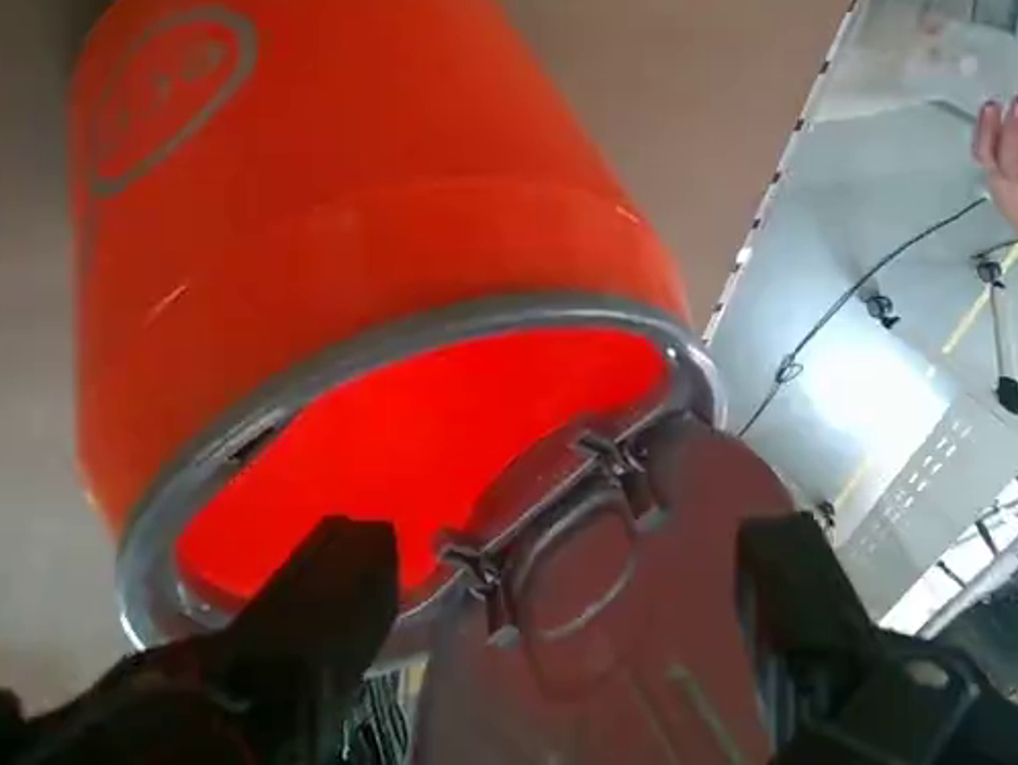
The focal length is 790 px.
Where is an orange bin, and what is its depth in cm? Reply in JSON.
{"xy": [328, 160], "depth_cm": 18.5}
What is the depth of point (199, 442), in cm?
16.0
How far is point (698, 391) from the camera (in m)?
0.236
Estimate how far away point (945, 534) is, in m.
2.338
